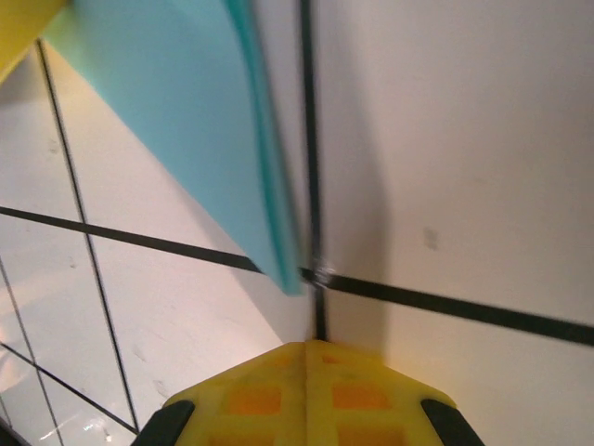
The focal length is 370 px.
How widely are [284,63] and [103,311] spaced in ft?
0.42

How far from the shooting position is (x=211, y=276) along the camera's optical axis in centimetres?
10.6

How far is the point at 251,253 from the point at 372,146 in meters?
0.04

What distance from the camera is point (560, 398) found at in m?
0.06

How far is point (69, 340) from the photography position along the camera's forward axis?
0.586 feet

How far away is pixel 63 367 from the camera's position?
194 millimetres

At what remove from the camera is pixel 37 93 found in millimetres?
127

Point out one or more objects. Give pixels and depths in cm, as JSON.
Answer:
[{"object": "paper", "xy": [176, 121], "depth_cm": 9.5}]

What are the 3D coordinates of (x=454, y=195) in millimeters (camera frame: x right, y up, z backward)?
(28, 5, -64)

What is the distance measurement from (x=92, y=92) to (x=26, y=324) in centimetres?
16.3

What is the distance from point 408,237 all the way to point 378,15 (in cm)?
4.0

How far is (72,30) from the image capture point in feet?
0.35

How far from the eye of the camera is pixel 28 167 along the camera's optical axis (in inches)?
5.82

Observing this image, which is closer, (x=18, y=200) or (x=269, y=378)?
(x=269, y=378)

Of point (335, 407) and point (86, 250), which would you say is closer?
point (335, 407)

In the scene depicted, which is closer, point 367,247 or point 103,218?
point 367,247

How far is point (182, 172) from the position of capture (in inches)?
3.91

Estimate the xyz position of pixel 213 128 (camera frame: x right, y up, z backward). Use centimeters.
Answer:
(-2.0, 2.4, -8.9)
